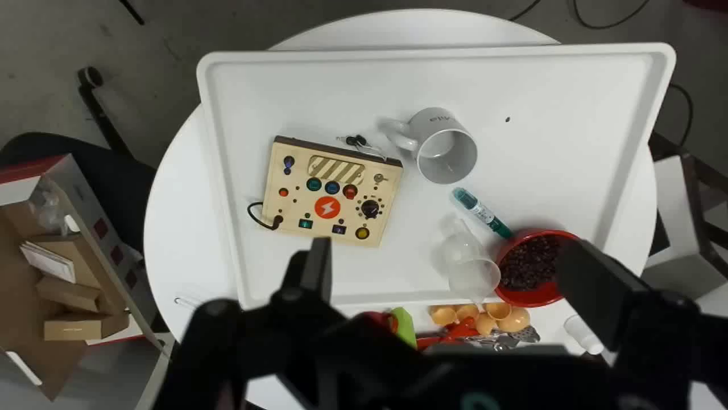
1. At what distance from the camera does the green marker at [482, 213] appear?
About 67.4 cm.
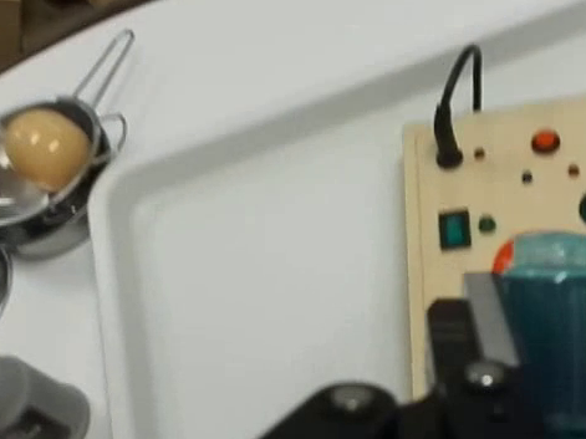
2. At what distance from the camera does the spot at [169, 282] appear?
About 52.6 cm.
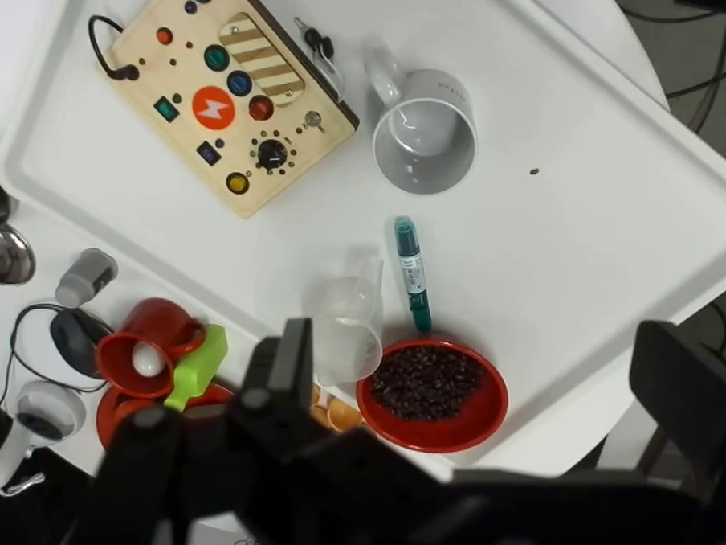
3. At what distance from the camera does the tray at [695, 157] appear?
About 52.0 cm.
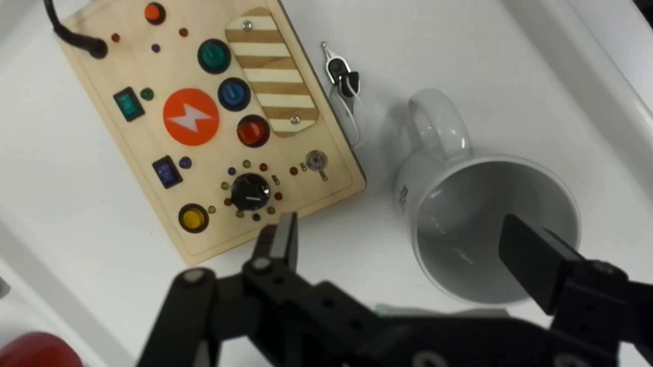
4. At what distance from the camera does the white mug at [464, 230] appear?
About 27.6 cm.
